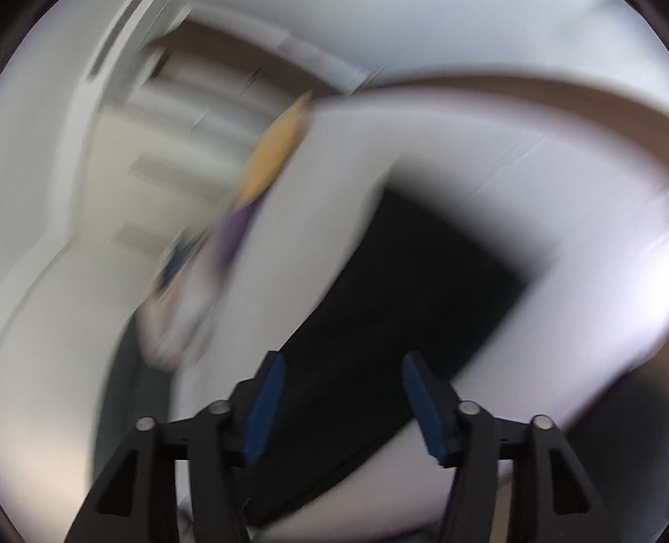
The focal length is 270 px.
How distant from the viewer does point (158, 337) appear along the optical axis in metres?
1.239

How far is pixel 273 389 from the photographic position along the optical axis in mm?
97

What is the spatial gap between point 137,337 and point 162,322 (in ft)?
3.178

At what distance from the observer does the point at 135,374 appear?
1478 mm

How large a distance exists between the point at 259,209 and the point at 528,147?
43.38 inches

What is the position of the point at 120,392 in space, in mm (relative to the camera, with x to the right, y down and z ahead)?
(-1475, 803, 1283)

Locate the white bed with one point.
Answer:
(580, 227)

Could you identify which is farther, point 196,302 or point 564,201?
point 196,302

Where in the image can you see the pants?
[406, 314]

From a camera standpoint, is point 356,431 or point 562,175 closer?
point 562,175

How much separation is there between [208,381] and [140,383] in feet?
3.032

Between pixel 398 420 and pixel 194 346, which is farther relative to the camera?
pixel 194 346

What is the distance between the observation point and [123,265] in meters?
2.354

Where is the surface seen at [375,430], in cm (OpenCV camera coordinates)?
(3.3, 13.0, 19.4)

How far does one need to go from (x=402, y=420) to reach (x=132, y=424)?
1850mm

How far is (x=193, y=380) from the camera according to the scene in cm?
135.6

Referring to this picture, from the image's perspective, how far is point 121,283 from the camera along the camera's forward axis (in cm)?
219.6

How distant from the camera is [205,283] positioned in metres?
1.136

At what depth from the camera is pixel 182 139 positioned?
2243 mm
